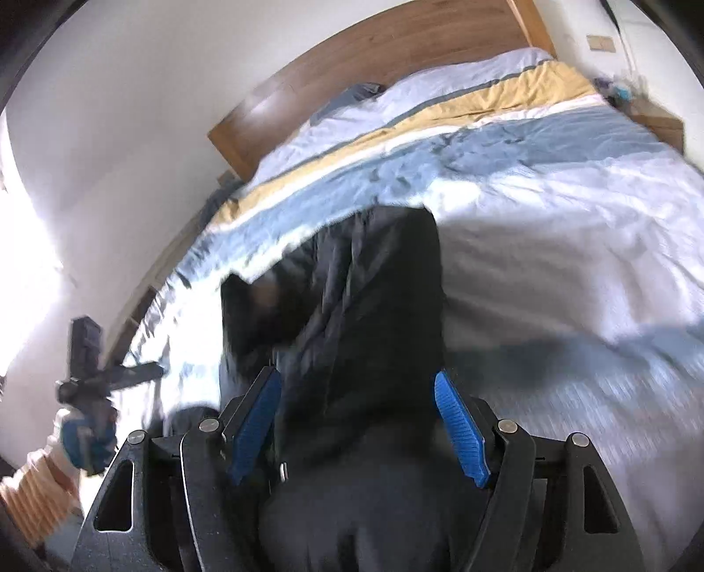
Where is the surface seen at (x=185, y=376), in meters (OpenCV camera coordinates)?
(-0.363, 0.161, 0.459)

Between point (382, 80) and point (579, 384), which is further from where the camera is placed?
point (382, 80)

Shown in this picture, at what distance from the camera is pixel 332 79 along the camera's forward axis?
0.95 meters

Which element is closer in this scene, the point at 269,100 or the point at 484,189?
the point at 484,189

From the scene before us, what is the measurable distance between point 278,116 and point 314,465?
4.988ft

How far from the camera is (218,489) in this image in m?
0.04

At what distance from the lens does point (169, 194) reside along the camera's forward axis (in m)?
1.40

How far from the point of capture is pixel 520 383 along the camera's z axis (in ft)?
0.56

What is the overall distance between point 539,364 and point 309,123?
1309 mm

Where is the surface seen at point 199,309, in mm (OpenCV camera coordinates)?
(-433, 28, 635)

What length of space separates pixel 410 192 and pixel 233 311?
0.36 m

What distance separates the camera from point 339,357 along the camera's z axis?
0.607ft

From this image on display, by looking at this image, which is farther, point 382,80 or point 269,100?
point 269,100

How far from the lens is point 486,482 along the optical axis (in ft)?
0.18

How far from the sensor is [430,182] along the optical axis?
44.6cm

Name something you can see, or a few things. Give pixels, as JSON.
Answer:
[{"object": "wooden headboard", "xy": [374, 57]}, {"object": "wall", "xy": [110, 132]}]

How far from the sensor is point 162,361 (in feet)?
1.85

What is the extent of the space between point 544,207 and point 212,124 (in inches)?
69.75
